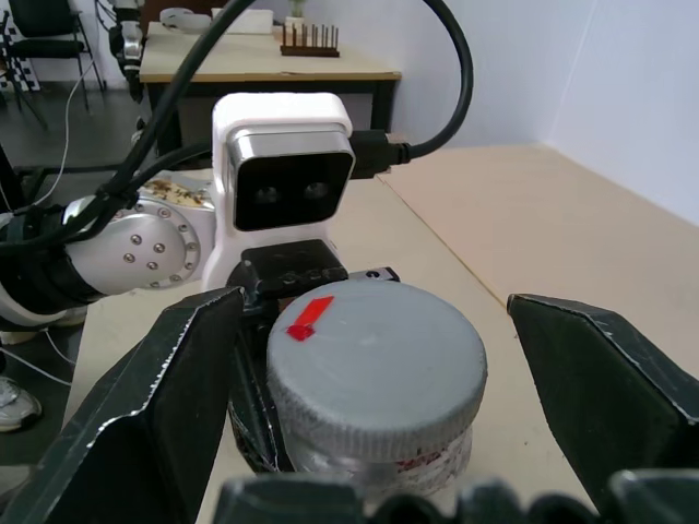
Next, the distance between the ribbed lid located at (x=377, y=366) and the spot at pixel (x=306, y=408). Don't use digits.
two centimetres
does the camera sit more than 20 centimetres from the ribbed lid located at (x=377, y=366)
no
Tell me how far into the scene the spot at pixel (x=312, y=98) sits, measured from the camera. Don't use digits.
fifteen centimetres
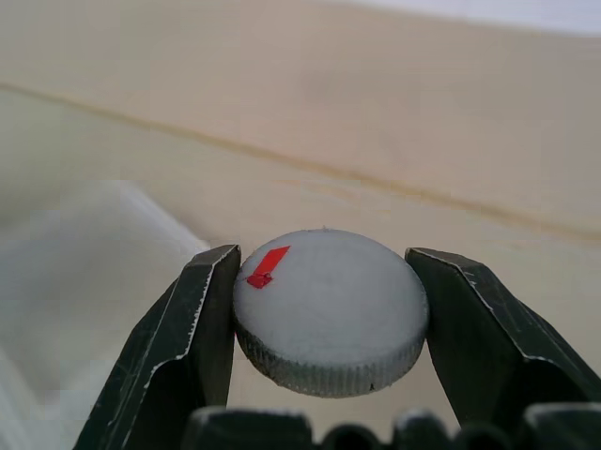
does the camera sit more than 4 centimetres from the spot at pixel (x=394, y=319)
yes
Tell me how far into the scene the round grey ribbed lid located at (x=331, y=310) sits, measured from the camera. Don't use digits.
eight centimetres
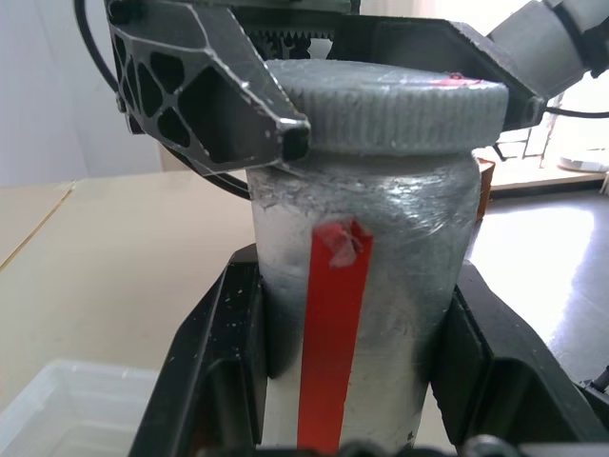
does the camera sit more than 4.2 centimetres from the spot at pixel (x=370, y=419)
yes
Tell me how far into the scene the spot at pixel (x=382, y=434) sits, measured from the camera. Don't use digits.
eight centimetres
